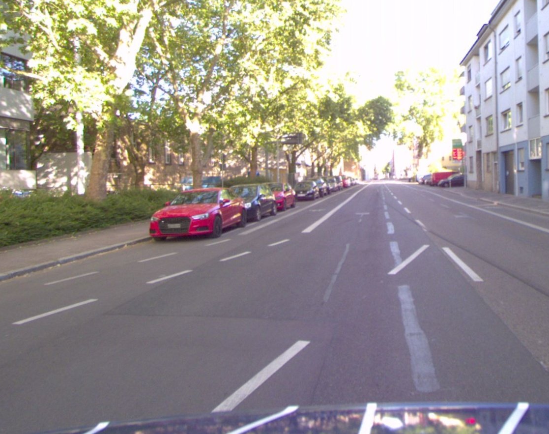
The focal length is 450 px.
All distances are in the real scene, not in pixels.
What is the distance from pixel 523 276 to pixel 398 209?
14245mm

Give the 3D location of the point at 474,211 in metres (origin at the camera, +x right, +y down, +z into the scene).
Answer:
(8.97, -0.20, 18.46)

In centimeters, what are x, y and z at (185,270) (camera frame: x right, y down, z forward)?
(-154, 99, 939)

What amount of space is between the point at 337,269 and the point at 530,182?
20.5 m

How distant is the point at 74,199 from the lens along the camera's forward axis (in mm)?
16421

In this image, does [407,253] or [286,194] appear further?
[286,194]

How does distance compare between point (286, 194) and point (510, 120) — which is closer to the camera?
point (286, 194)

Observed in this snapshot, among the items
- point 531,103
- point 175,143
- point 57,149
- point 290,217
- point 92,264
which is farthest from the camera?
point 175,143

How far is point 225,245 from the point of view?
1255cm

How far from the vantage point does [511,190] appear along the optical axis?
91.4ft

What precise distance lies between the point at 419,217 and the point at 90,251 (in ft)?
35.1

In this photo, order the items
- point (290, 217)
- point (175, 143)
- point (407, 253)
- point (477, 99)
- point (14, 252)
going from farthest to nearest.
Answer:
point (175, 143) → point (477, 99) → point (290, 217) → point (14, 252) → point (407, 253)

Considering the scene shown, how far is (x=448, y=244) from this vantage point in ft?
33.2

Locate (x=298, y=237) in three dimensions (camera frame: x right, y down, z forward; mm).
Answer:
(832, 554, 12834)

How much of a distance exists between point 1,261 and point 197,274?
5082 millimetres

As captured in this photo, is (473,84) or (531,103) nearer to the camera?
(531,103)

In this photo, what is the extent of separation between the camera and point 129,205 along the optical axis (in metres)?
17.3

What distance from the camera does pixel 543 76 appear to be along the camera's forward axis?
20093 mm

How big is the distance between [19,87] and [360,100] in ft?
99.8

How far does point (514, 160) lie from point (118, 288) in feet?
87.5

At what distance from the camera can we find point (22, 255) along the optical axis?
478 inches

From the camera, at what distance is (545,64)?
19735 millimetres

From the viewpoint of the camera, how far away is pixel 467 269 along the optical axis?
7.40 meters
